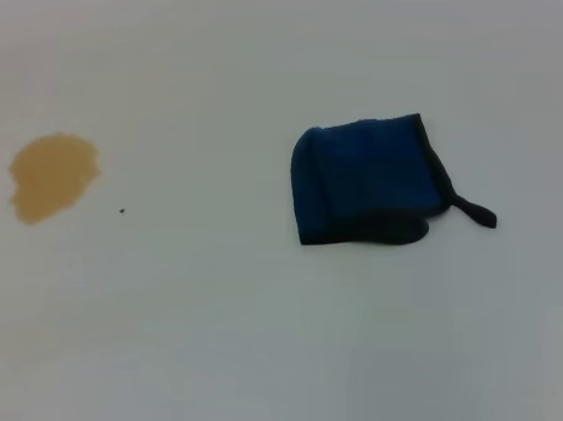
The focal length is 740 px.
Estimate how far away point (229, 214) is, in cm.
59.6
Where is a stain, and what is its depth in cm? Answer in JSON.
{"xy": [53, 175], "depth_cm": 61.8}
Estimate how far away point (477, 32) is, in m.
0.71
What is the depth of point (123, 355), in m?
0.53
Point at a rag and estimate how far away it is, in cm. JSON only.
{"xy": [369, 183], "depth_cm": 59.7}
